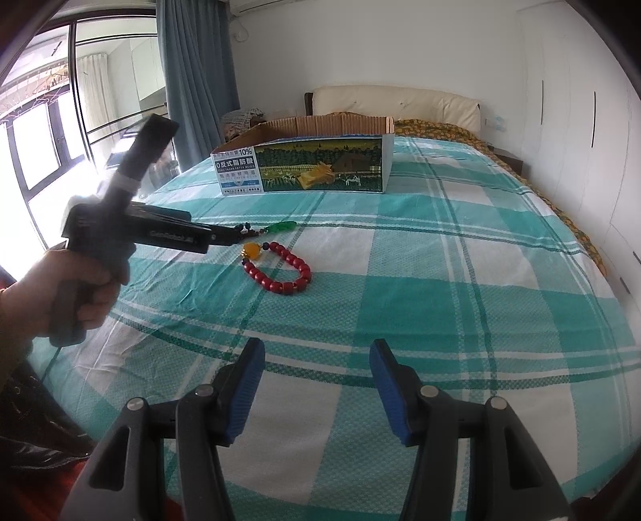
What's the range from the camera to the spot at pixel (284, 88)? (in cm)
That's 198.0 centimetres.
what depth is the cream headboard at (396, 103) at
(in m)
It's 1.750 metres away.
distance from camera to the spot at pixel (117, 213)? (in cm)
Maybe 12.5 centimetres.
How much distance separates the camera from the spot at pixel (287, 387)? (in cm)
Looks like 13.5 centimetres.
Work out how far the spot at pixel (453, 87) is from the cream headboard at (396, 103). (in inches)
Just about 26.7 inches.
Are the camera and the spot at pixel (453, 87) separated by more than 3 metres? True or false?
false
